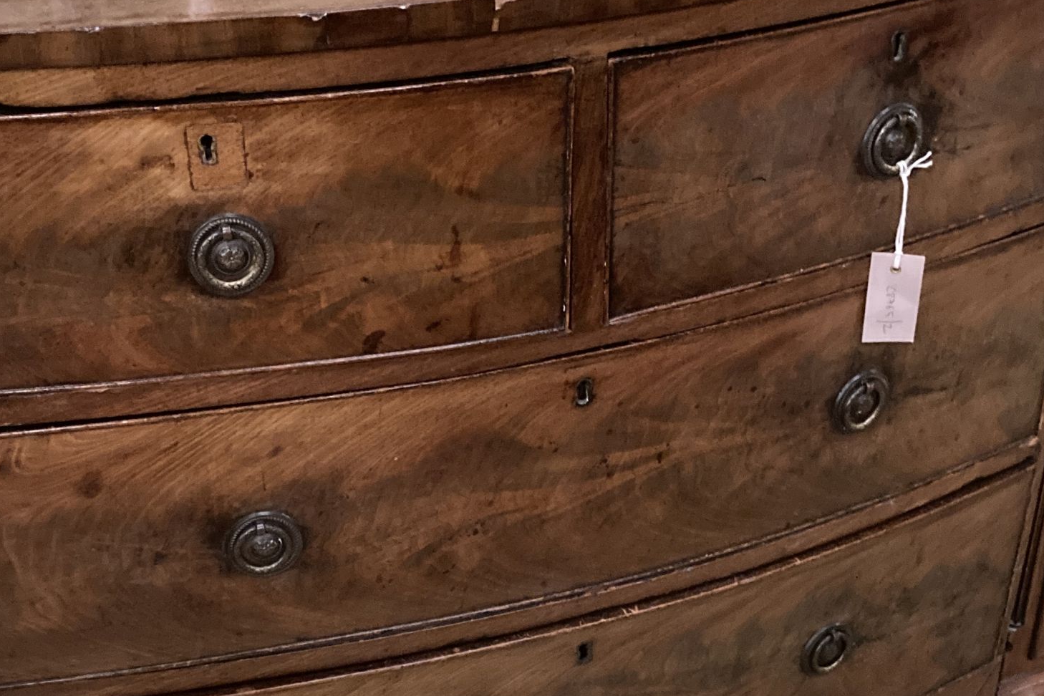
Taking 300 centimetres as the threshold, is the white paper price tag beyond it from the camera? Nope.
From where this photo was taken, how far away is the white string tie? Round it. 160 centimetres.
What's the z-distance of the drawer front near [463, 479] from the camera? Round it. 157 centimetres.
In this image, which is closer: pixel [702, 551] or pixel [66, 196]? Pixel [66, 196].
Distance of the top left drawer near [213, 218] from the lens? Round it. 142 centimetres.
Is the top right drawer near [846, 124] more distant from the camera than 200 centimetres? Nope.
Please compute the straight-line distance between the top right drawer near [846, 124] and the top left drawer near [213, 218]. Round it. 45 centimetres.
